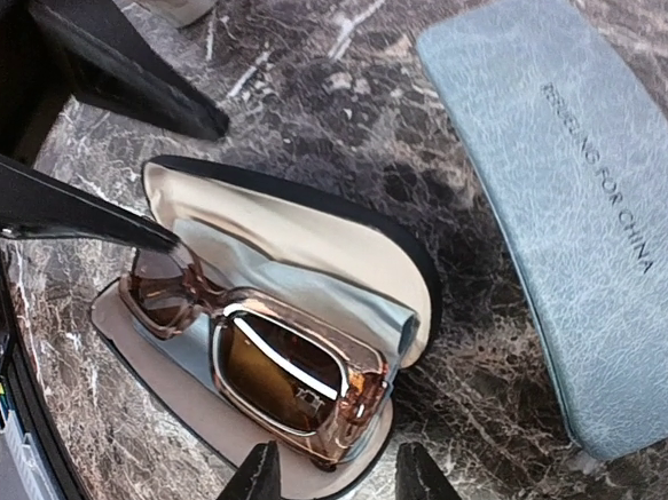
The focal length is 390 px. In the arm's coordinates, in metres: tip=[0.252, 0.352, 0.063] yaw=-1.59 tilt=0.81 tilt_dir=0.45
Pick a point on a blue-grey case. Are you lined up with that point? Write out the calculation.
Blue-grey case: pixel (600, 200)
Spot straight below the gripper: (371, 443)
Gap right in the image ≈ 0.075 m
Gap up in the image ≈ 0.067 m
Image right, in the arm's axes = (cos(yaw), sin(yaw)) = (cos(-1.59), sin(-1.59)) = (-0.019, -1.000)
Image up, in the arm's axes = (-sin(yaw), cos(yaw)) = (1.000, -0.019)
Move = gap right × image right + gap up × image up = 0.075 × (-0.019, -1.000) + 0.067 × (1.000, -0.019) = (0.066, -0.076) m
Target = tip + move = (0.252, 0.352) + (0.066, -0.076) = (0.318, 0.276) m
Distance to move = √(0.066² + (-0.076)²) = 0.101 m
Lined up (within 0.02 m)? 0.101 ≥ 0.02, so no
